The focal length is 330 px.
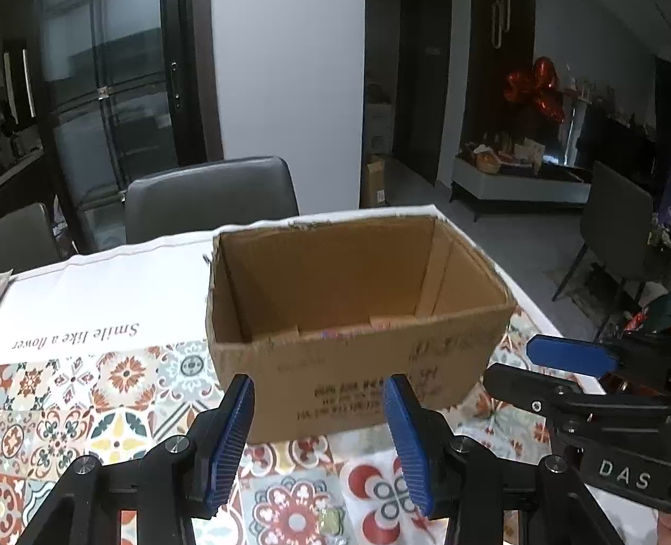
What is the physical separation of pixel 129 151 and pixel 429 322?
149.5 cm

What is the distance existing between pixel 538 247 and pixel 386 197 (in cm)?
124.6

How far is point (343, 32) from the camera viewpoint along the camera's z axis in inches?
41.93

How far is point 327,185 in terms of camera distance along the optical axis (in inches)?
57.69

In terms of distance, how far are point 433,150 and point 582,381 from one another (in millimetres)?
2772

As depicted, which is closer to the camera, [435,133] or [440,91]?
[440,91]

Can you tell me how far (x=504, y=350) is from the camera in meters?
0.385

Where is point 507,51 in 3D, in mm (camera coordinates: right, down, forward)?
(1314, -1701, 1837)

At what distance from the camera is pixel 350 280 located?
36.5 cm

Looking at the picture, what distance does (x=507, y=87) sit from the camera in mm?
2007

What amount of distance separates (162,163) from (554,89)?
2916 mm

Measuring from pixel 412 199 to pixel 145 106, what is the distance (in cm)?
203.5

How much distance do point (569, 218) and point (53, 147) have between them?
12.595 feet

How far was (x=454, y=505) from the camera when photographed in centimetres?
6.0

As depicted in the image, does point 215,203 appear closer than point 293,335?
No

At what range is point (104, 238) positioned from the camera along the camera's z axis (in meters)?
1.391

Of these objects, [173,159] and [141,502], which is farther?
[173,159]

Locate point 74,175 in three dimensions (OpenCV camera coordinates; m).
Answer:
(-1.210, -0.489, 1.140)

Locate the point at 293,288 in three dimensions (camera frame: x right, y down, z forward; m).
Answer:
(-0.045, 0.017, 0.354)

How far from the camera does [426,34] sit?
235.7 centimetres

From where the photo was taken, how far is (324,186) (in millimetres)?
1460

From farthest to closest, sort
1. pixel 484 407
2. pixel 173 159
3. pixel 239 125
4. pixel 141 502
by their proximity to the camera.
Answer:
pixel 173 159 > pixel 239 125 > pixel 484 407 > pixel 141 502

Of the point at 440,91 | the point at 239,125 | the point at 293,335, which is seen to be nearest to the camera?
the point at 293,335
